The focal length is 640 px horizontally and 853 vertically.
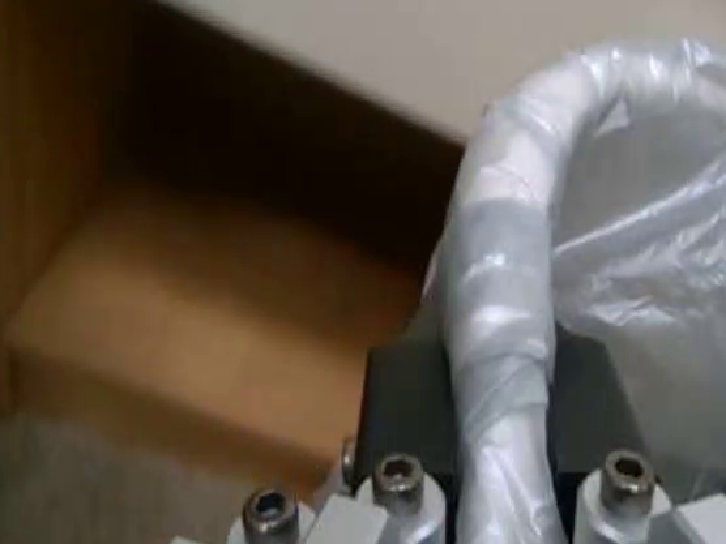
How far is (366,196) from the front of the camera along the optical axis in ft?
2.170

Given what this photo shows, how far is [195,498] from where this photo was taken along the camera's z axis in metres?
0.480

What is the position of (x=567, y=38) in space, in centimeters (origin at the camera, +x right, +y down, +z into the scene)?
(9.7, -8.3, 29.8)

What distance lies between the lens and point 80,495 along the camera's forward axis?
0.459 m

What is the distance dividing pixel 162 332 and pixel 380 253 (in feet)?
0.706

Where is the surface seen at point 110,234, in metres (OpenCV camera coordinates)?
(-0.198, -0.022, 0.524)

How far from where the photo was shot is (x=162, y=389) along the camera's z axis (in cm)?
45.7

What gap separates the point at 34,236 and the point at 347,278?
0.247 metres

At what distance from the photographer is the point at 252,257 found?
560 mm

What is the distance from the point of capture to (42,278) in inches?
18.81

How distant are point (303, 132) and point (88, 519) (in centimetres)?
34.9

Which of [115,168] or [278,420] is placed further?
[115,168]

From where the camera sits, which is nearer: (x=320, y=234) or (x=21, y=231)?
(x=21, y=231)

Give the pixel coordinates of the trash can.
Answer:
(495, 278)

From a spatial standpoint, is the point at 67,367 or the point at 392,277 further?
the point at 392,277

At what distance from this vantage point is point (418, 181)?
0.688 meters

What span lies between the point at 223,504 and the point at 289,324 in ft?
0.384

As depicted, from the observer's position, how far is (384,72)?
0.318m
